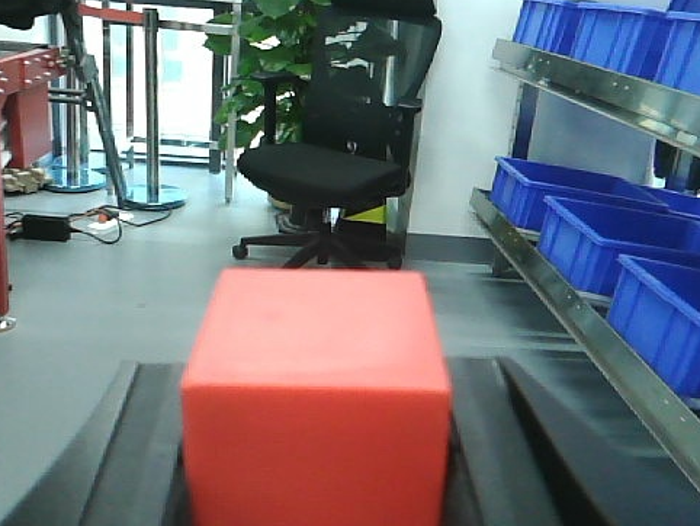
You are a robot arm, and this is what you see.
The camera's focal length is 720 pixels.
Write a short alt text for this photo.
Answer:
A gripper holds a red block in a room with a black office chair, a leafy plant and shelves of blue bins.
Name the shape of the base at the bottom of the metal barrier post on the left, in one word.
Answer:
Round
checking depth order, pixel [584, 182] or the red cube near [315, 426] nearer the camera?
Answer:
The red cube near [315, 426].
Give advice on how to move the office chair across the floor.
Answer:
Push it gently so that it rolls on its casters, steering clear of the cables on the floor.
